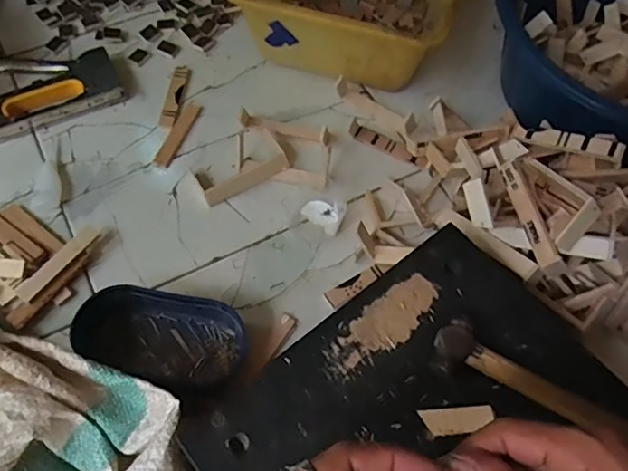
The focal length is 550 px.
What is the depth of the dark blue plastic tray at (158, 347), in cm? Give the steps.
Opposite edges: (83, 303), (240, 367)
True size ~ 16.4 cm
Size in the image = sqrt((240 - 83)**2 + (367 - 303)**2) = 170 px
Distance = focal length * true size / size in the image = 550 * 16.4 / 170 = 53.1 cm
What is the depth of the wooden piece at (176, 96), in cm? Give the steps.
Opposite edges: (184, 66), (165, 128)
True size ~ 8.2 cm
Size in the image = sqrt((184 - 165)**2 + (128 - 66)**2) = 65 px
Distance = focal length * true size / size in the image = 550 * 8.2 / 65 = 69.4 cm
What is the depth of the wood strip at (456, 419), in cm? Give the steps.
Opposite edges: (422, 421), (495, 415)
True size ~ 5.2 cm
Size in the image = sqrt((495 - 422)**2 + (421 - 415)**2) = 73 px
Distance = focal length * true size / size in the image = 550 * 5.2 / 73 = 39.2 cm
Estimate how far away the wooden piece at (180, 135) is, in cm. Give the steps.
Opposite edges: (195, 103), (159, 167)
True size ~ 8.9 cm
Size in the image = sqrt((195 - 159)**2 + (167 - 103)**2) = 73 px
Distance = focal length * true size / size in the image = 550 * 8.9 / 73 = 67.1 cm
